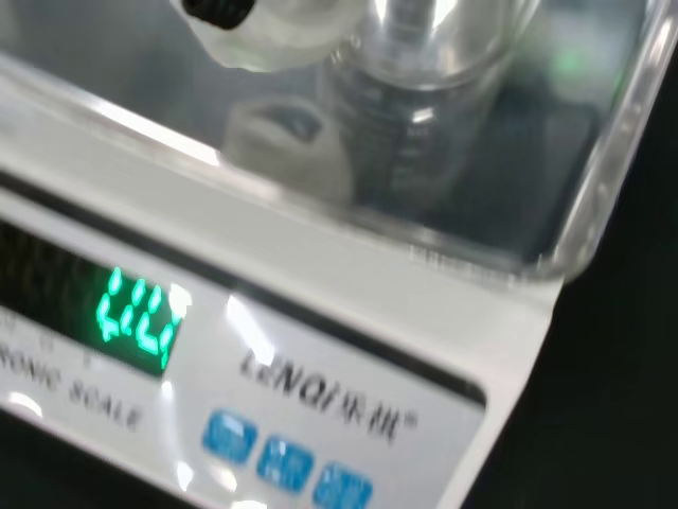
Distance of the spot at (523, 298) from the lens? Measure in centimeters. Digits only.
15.4
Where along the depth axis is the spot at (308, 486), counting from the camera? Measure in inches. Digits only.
6.6
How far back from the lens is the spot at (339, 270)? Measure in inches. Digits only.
6.1
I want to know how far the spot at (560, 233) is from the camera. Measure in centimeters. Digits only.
14.0
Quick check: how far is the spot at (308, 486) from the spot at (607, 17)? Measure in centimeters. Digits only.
13.8
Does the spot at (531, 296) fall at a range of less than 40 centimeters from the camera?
Yes
